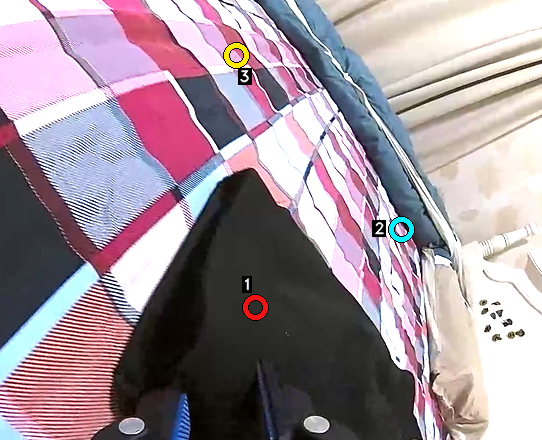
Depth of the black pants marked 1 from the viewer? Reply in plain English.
It's about 159 mm away.
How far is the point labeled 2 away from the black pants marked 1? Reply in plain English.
They're about 858 mm apart.
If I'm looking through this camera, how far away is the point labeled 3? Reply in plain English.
Roughly 347 mm.
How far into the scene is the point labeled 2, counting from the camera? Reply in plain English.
The camera is 922 mm from the point labeled 2.
